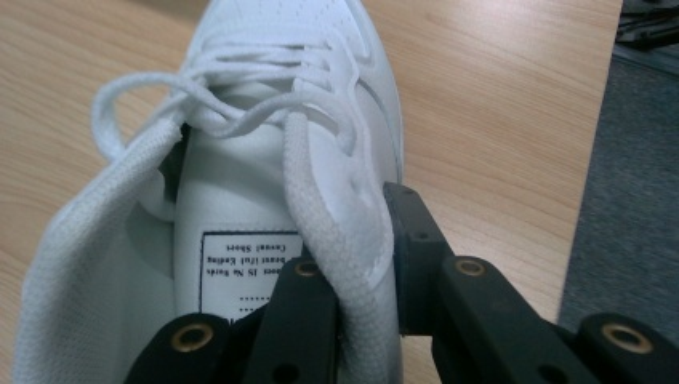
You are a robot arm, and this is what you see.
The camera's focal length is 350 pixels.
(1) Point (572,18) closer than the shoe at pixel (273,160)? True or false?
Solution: false
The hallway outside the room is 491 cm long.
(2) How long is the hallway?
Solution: The hallway is 491 cm long.
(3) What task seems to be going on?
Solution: The gripper seems to be grasping the side of a white shoe, perhaps to pick it up or move it.
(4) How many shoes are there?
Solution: There is one shoe.
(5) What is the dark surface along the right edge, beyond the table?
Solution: It is a dark grey, carpet-like floor.
